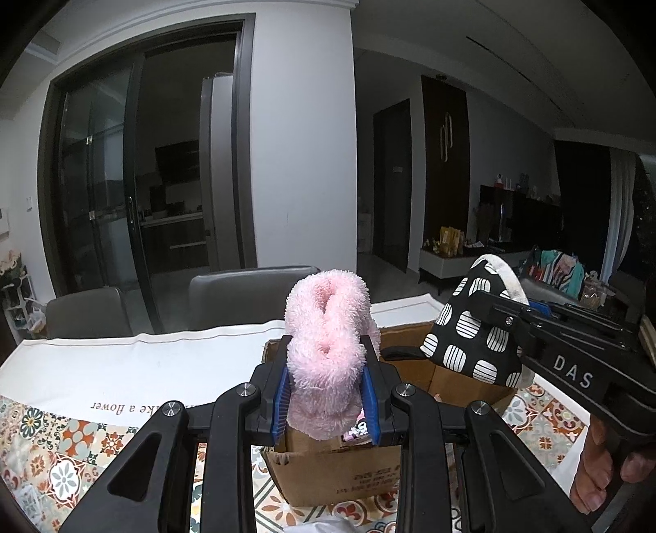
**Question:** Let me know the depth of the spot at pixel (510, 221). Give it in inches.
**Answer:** 101.5

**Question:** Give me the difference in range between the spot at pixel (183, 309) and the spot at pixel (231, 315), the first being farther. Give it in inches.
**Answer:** 59.7

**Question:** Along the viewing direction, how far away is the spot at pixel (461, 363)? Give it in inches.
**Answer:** 5.5

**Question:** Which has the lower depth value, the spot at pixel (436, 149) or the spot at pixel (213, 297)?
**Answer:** spot at pixel (213, 297)

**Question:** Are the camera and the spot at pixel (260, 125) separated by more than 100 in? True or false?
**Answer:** false

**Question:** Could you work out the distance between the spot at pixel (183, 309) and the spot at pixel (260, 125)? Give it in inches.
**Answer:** 70.3

